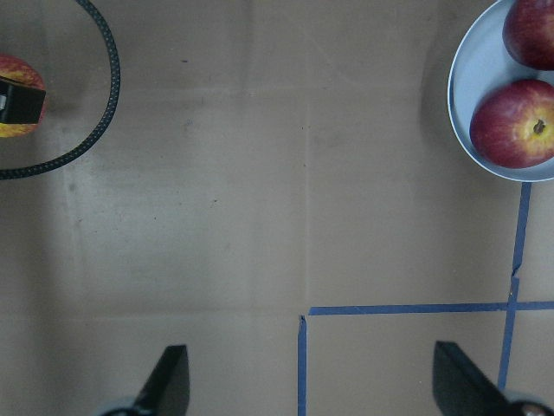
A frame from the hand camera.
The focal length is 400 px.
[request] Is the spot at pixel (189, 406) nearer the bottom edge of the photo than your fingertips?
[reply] yes
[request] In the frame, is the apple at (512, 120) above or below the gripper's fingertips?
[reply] above
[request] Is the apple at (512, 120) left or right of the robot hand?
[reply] right
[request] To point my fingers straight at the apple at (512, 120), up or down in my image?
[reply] up
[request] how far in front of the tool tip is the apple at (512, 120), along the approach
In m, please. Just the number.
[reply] 0.192
